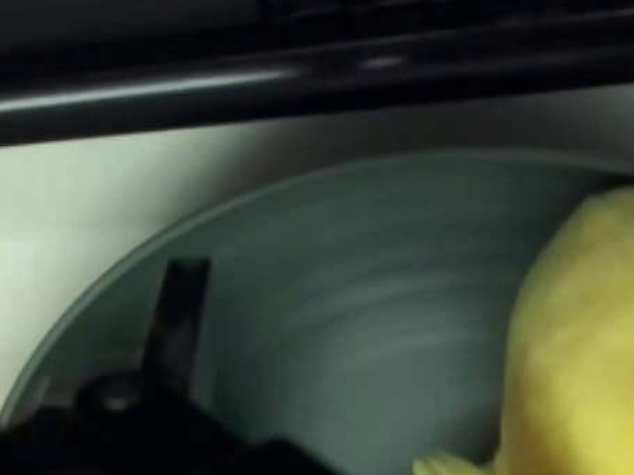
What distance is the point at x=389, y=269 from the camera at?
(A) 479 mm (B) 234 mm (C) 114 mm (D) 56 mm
(B)

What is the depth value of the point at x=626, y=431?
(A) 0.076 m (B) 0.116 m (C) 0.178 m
(C)

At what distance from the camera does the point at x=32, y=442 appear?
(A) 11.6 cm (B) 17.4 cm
(A)

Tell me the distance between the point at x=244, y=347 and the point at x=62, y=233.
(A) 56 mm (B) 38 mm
(A)

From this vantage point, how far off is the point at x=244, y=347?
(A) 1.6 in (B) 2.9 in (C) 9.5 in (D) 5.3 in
(C)

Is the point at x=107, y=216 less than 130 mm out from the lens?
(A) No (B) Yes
(A)

